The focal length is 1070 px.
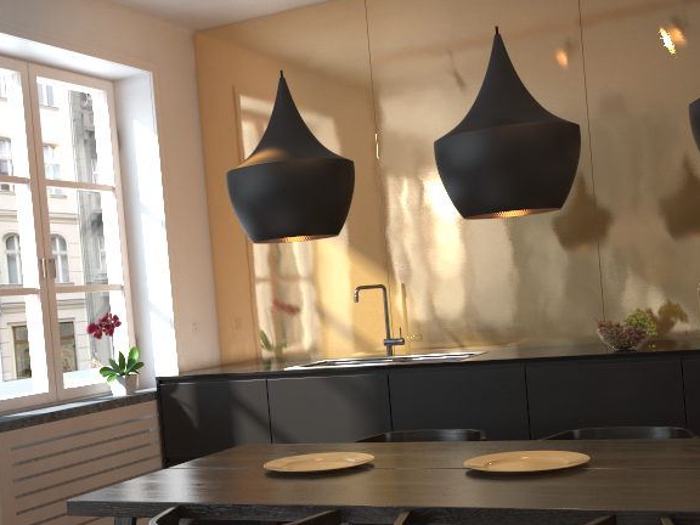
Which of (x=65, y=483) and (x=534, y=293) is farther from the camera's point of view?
(x=534, y=293)

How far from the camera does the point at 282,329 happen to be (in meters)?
5.93

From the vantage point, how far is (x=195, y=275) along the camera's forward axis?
5921 mm

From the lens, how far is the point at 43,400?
16.4ft

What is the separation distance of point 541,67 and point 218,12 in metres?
1.73

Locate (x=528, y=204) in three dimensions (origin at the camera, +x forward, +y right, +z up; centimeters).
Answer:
(303, 48, 16)

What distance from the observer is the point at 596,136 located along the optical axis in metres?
5.26

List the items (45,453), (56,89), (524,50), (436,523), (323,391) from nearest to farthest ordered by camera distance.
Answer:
(436,523), (45,453), (323,391), (524,50), (56,89)

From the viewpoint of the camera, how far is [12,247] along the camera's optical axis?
48.3 m

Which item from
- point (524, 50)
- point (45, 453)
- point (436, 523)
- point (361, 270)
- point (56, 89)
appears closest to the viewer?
point (436, 523)

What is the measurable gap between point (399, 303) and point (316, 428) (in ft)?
3.00

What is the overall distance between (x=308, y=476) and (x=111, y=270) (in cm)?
2504

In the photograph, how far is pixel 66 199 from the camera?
5063cm

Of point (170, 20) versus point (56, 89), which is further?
point (56, 89)

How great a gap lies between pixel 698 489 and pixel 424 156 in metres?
3.16

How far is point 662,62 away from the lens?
5.14 meters

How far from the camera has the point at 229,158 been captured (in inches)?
238

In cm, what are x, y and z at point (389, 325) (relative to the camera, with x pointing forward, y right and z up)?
(567, 20, -33)

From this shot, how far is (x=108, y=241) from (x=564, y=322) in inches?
926

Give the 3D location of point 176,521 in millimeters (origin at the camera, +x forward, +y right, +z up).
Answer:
(2921, -480, -721)

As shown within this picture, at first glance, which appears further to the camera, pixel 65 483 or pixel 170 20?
pixel 170 20

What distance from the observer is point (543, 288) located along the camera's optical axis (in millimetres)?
5355

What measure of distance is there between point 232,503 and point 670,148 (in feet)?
10.1
